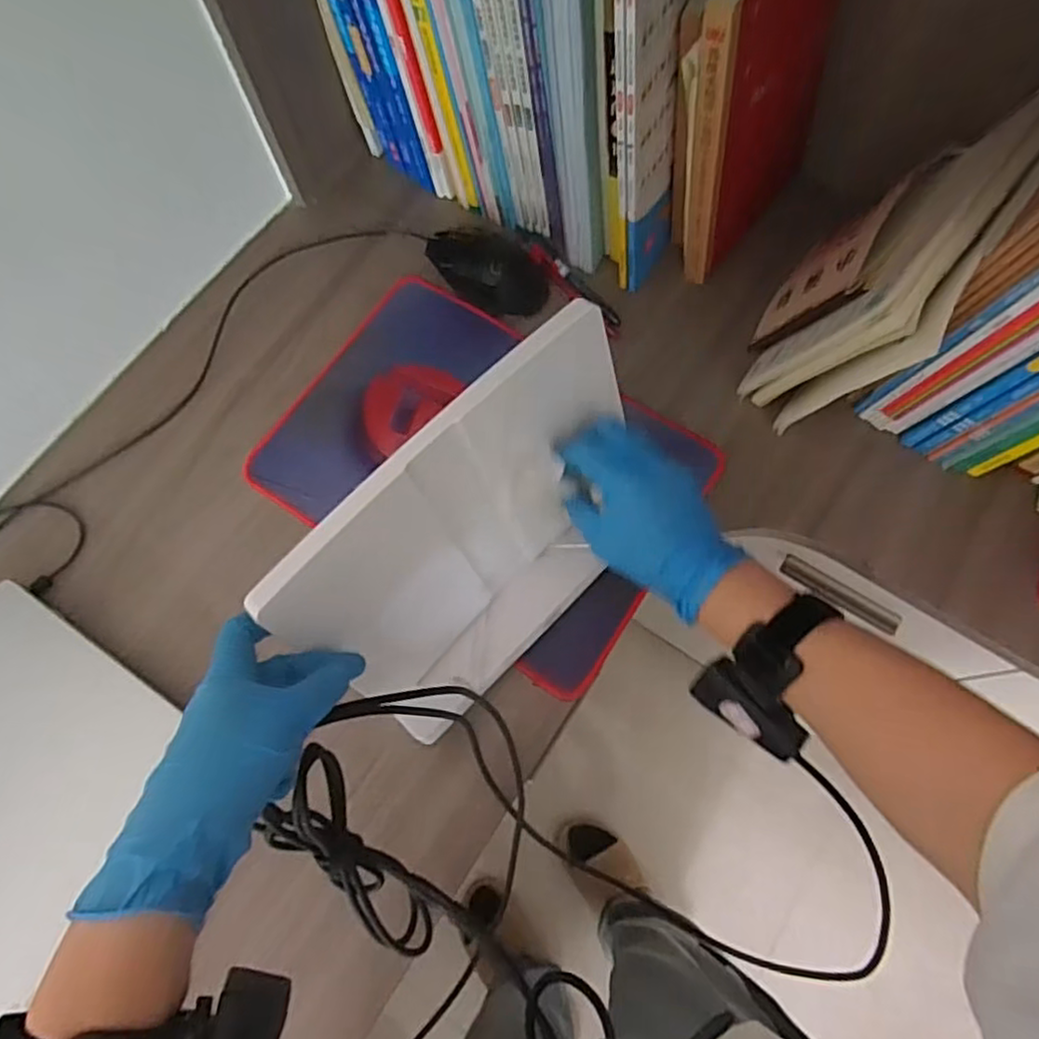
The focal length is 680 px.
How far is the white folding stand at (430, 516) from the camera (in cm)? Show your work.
Endpoints: (266, 630), (600, 310)
True size ≈ 30.7 cm
Apparent size = √((600 − 266)² + (630 − 310)²) = 463 px
Distance = focal length × true size / apparent size = 680 × 30.7 / 463 = 45.1 cm
